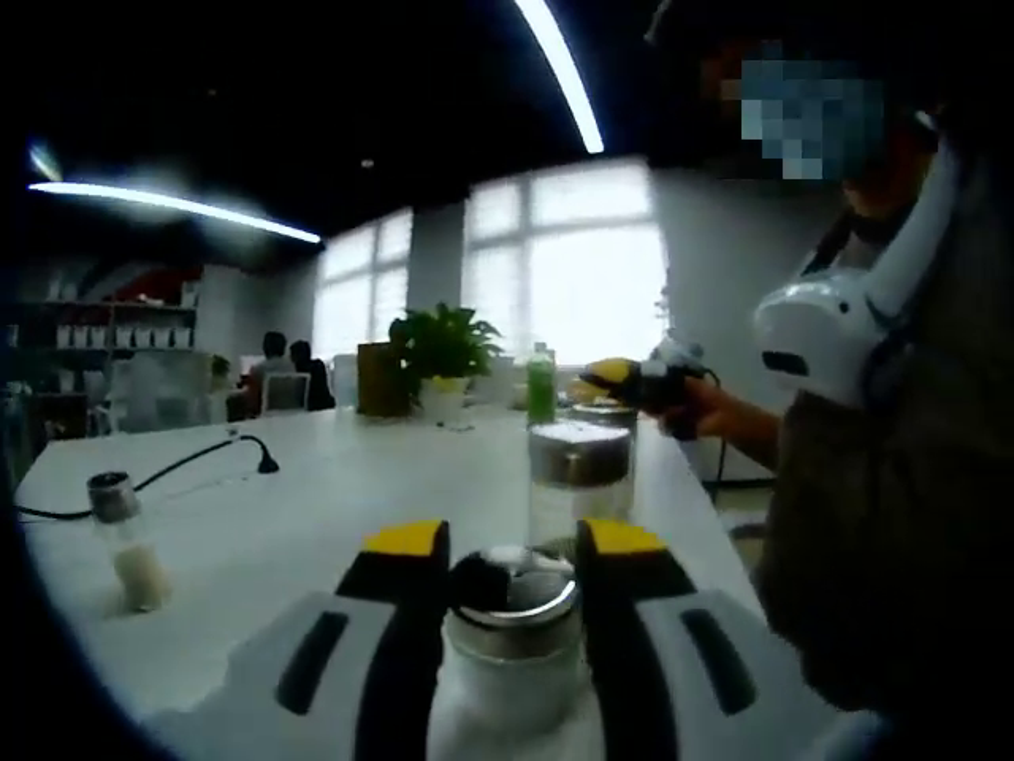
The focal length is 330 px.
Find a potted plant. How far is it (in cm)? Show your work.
Position in the image: (446, 347)
Edge pixels: (407, 388), (471, 309)
Apparent size = √((471 − 407)² + (388 − 309)²) = 102 px
Real size ≈ 32.9 cm
Depth = focal length × real size ÷ apparent size = 330 × 32.9 ÷ 102 = 106.4 cm
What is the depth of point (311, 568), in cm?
19.5
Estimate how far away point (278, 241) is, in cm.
362.5
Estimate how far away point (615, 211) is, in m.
2.396
